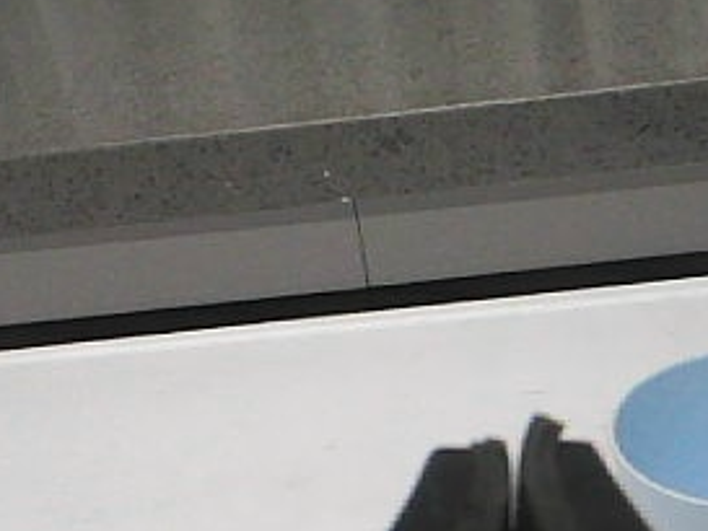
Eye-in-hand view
- How far is point (182, 99) from me, looking through this camera? No need to be exact. Tell me briefly.
- 63 centimeters from the camera.
- farther from camera: point (234, 459) or point (89, 185)? Answer in a sentence.
- Point (89, 185) is more distant.
- How far back from the lens is point (701, 322)? No need to be exact. Answer in a sentence.
- The camera is 53 centimeters from point (701, 322).
- Quick check: how far is point (411, 192) from point (701, 322)? No need to be exact. Answer in a sentence.
- The distance is about 14 centimeters.
- From where this photo was taken, how far away is point (411, 192)? No need to be exact. Tell me briefly.
- Approximately 57 centimeters.
- What's the length of the vector from point (517, 327) to point (182, 99)? No need to be exact. Tell me briefly.
- Just about 20 centimeters.
